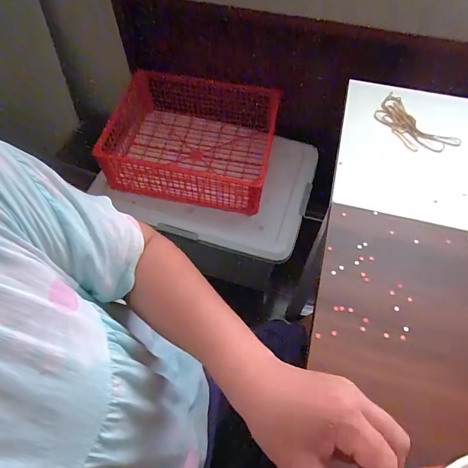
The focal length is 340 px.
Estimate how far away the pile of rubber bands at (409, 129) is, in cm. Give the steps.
Edges: (386, 97), (457, 147)
Real size ≈ 14.1 cm
Size in pixels = sqrt((457 - 386)^2 + (147 - 97)^2) = 87 px
Depth = focal length * real size / size in pixels = 340 * 14.1 / 87 = 55.1 cm
